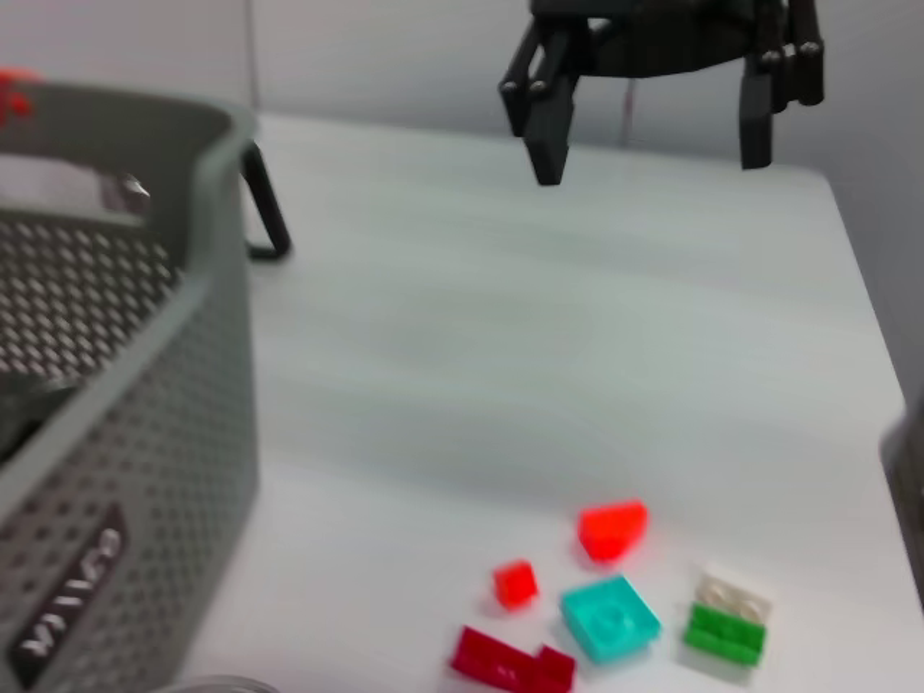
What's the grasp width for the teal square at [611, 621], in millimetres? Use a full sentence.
Side to side, the width of the teal square at [611, 621] is about 35 mm.
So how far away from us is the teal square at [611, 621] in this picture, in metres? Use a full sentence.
Measured from the camera, the teal square at [611, 621] is 0.376 m away.
